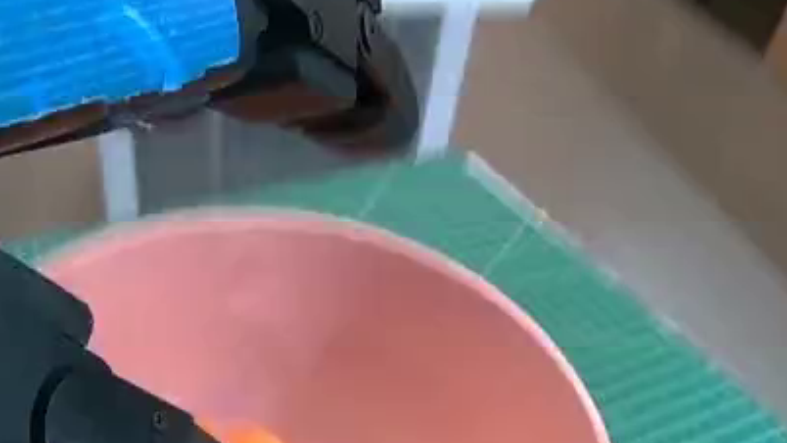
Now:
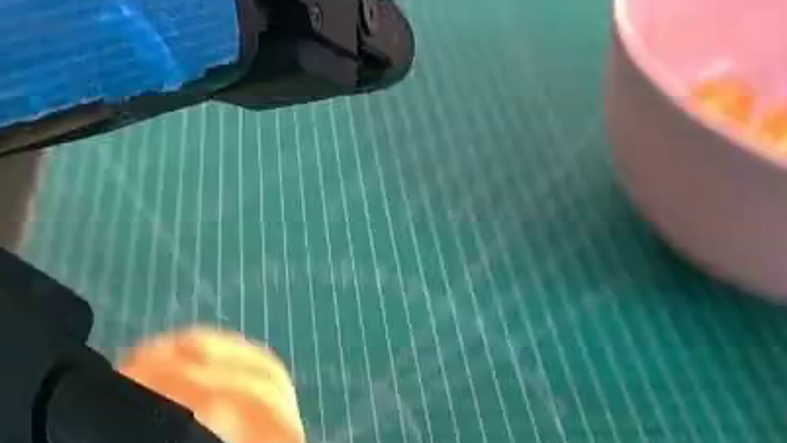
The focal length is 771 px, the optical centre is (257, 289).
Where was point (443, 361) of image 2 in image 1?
out of view
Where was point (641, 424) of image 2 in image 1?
out of view
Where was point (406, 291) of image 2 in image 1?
out of view
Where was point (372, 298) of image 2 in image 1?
out of view
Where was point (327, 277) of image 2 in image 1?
out of view
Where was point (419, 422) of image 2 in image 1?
out of view
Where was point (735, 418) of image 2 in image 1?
out of view
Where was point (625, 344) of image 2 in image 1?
out of view
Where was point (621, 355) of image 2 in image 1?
out of view
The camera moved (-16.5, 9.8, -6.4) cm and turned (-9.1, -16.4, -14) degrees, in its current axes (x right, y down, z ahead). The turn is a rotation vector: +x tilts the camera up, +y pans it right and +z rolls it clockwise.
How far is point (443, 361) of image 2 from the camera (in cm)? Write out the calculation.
Same point in image 1: out of view, so can't triangulate
Depth ≈ 29.7 cm
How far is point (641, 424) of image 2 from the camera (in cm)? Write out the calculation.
Same point in image 1: out of view, so can't triangulate
Depth ≈ 28.0 cm
